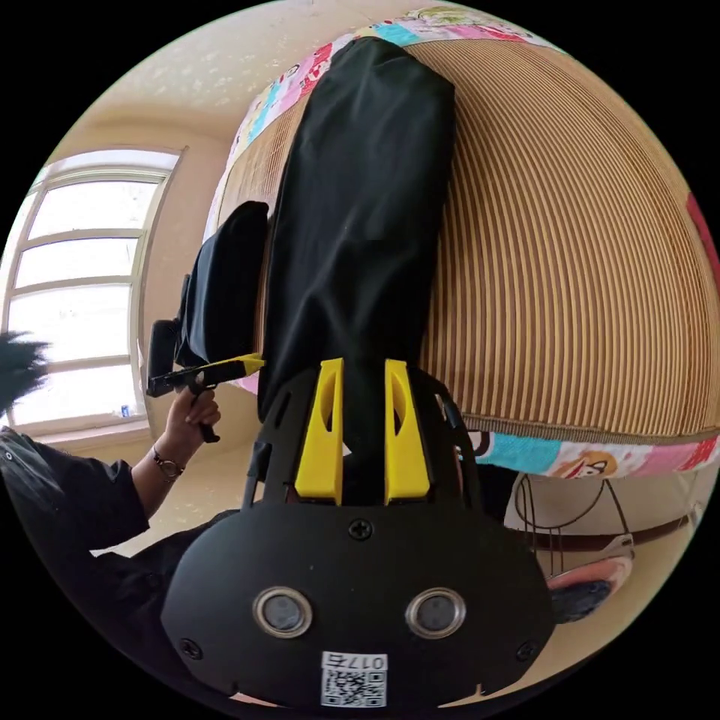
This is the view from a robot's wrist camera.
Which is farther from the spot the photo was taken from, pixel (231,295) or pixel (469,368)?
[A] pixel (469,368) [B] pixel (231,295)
[B] pixel (231,295)
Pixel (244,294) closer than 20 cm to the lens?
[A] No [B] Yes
[A] No
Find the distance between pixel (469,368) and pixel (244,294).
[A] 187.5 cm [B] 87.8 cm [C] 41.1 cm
[C] 41.1 cm
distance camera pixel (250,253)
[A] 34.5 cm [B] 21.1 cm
[A] 34.5 cm
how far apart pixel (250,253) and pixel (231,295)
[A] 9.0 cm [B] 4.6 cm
[A] 9.0 cm
